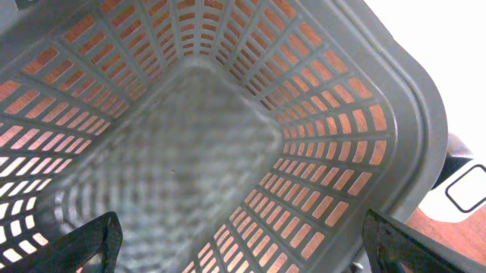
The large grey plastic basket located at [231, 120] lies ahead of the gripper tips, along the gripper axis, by 31.7 cm.
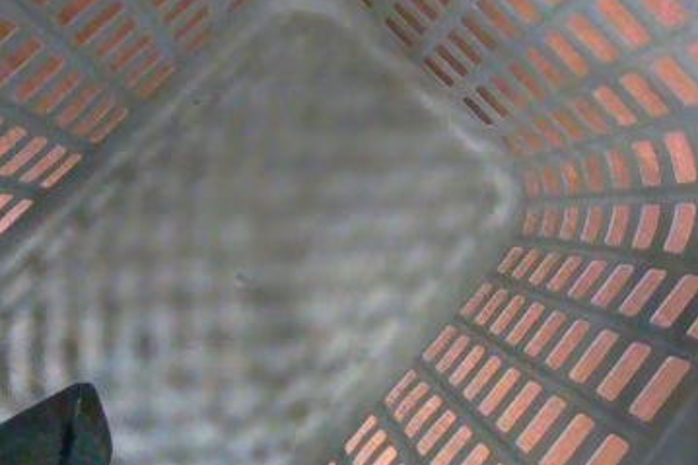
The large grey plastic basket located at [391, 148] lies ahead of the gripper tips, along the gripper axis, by 31.7 cm.
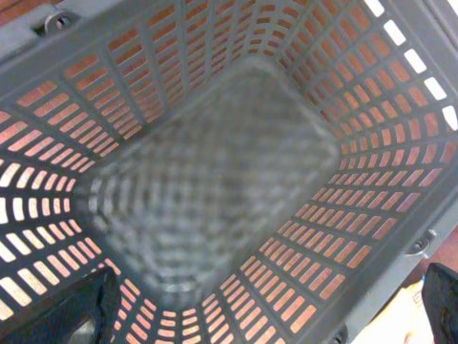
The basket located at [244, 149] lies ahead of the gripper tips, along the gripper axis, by 36.6 cm.
